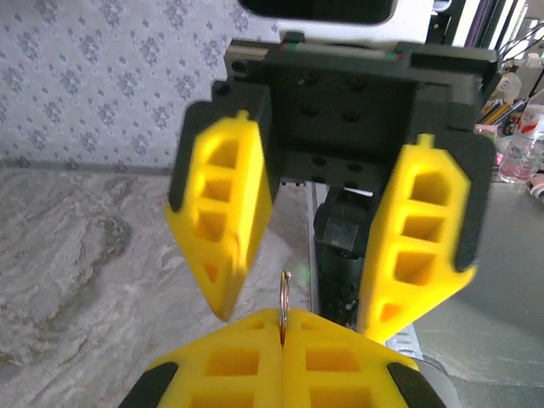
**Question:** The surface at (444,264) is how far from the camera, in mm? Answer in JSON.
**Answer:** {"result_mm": 93}

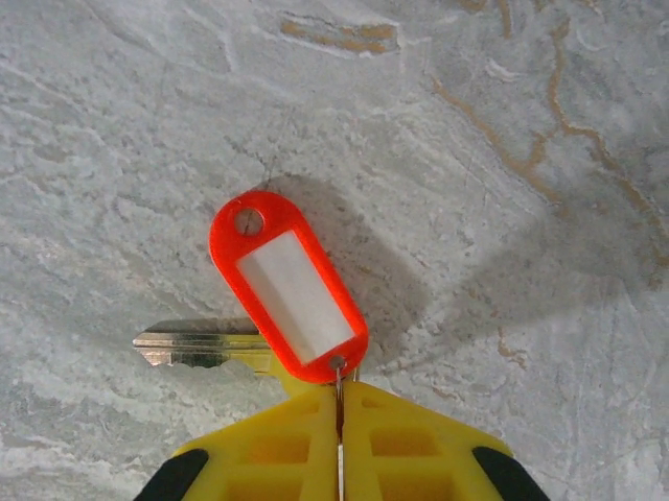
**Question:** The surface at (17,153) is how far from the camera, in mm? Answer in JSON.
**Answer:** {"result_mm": 79}

